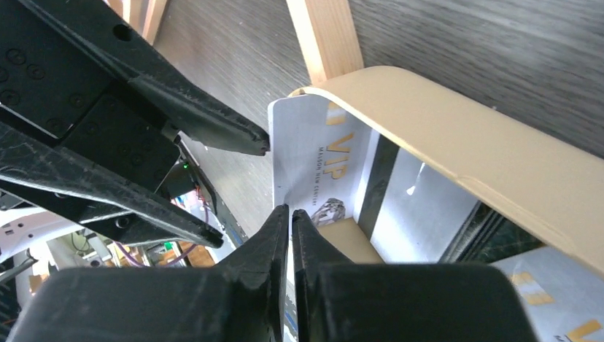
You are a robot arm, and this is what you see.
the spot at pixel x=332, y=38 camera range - 5.3 inches
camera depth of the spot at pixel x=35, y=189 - 5.2 inches
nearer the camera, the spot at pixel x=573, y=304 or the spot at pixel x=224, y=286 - the spot at pixel x=224, y=286
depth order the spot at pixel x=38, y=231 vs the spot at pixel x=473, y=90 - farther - the spot at pixel x=38, y=231
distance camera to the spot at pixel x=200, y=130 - 5.8 inches
